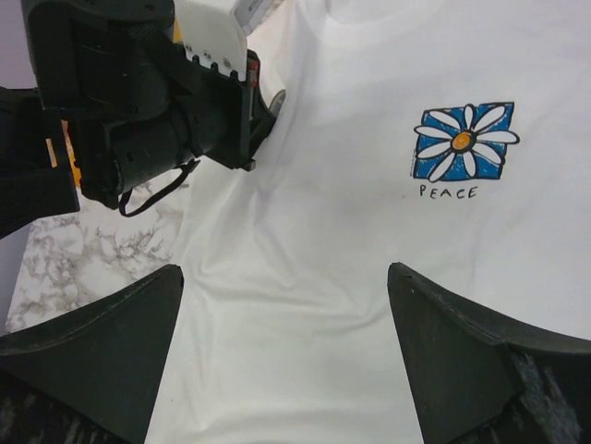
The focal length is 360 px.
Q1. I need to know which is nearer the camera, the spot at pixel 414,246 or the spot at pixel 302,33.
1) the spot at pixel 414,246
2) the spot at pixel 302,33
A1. 1

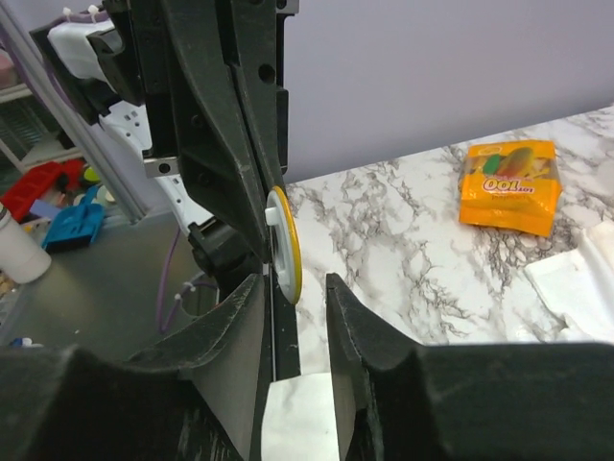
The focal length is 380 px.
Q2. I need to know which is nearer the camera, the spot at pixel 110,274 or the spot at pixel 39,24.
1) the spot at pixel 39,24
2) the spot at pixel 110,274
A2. 1

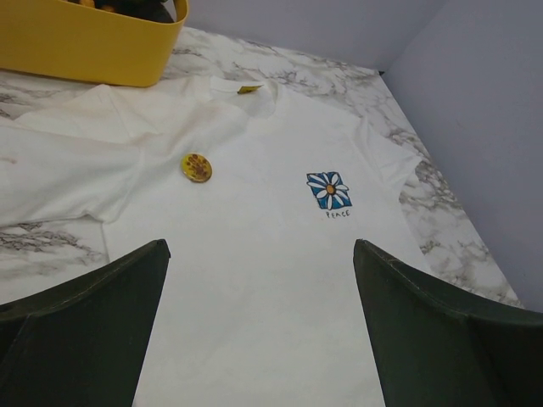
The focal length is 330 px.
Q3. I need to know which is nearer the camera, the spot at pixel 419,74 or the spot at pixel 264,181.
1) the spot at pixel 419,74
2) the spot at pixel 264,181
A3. 2

